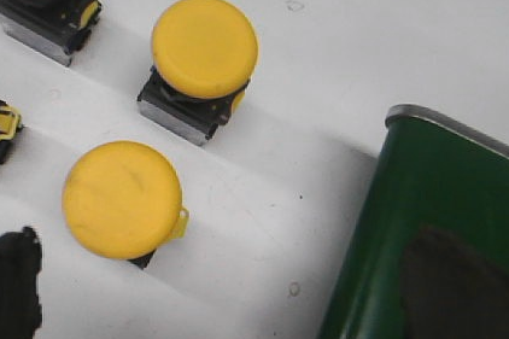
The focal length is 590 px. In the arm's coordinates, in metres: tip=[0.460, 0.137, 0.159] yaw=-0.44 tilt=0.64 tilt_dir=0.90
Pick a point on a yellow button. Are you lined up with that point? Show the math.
Yellow button: at (205, 41)
Where the gripper would land if lowered straight down: (156, 298)
Offset right in the image ≈ 0.006 m
Offset up in the image ≈ 0.088 m
Image right, in the arm's axes = (cos(yaw), sin(yaw)) = (cos(-0.44), sin(-0.44)) = (0.905, -0.426)
Image up, in the arm's axes = (-sin(yaw), cos(yaw)) = (0.426, 0.905)
Move = offset right × image right + offset up × image up = 0.006 × (0.905, -0.426) + 0.088 × (0.426, 0.905) = (0.043, 0.077) m
Goal = tip + move = (0.460, 0.137) + (0.043, 0.077) = (0.503, 0.214) m
Distance to move = √(0.043² + 0.077²) = 0.088 m
Lined up (within 0.02 m)? 0.088 ≥ 0.02, so no
